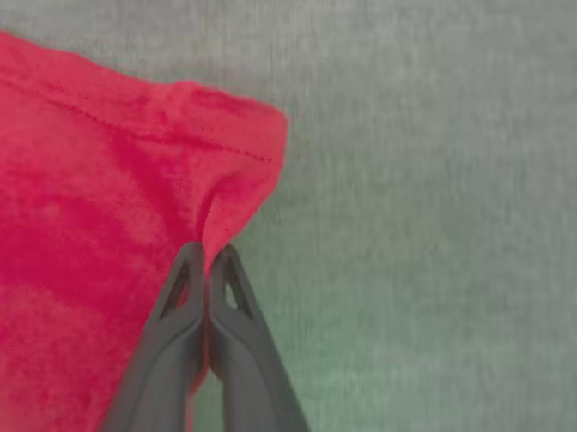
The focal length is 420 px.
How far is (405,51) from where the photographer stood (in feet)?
0.467

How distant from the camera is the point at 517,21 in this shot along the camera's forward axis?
15.2 centimetres

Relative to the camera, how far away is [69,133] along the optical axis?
114 millimetres

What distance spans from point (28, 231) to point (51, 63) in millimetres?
51

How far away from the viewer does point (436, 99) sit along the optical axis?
0.143 meters

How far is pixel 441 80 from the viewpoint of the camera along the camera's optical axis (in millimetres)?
144

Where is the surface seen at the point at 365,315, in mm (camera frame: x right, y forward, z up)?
(22, 135, -29)

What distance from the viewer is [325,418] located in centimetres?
13.2

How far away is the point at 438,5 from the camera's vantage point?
5.75 inches

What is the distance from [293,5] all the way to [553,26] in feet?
0.289

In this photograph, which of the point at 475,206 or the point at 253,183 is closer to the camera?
the point at 253,183

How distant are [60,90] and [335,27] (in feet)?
0.292

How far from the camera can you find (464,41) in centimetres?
14.7

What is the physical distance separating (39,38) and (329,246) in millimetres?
112

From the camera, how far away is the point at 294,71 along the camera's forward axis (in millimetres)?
134

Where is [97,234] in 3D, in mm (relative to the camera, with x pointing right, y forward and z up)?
(-55, 116, -6)

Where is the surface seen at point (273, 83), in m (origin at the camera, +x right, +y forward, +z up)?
(-0.004, 0.132, 0.042)

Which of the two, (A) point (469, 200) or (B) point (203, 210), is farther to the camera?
(A) point (469, 200)

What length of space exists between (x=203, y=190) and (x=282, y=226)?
2.7 centimetres

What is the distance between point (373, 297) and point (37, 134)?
0.111 m

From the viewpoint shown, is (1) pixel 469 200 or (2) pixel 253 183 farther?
(1) pixel 469 200
